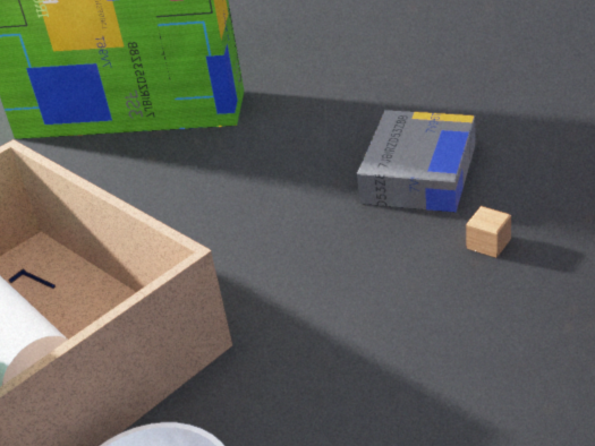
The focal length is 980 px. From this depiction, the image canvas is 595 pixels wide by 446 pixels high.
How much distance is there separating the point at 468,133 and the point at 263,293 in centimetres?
19.6

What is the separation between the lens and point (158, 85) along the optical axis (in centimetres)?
78.3

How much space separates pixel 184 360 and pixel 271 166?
0.719 feet

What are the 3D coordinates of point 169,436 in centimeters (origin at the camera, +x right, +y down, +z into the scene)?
(-6.7, 11.3, 52.3)

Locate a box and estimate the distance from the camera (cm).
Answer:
(417, 161), 68.4 cm

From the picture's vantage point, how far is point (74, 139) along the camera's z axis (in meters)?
0.81

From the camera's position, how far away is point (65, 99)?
796mm

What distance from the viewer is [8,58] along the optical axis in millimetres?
777

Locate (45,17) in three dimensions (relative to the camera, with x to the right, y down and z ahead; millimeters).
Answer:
(-188, -154, 753)

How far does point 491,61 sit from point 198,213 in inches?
11.76

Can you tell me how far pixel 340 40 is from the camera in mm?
899

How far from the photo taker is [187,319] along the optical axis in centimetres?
56.2

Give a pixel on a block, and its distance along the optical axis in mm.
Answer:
[489,231], 623 mm

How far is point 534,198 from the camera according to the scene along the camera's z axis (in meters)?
0.68

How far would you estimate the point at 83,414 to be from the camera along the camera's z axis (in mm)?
529
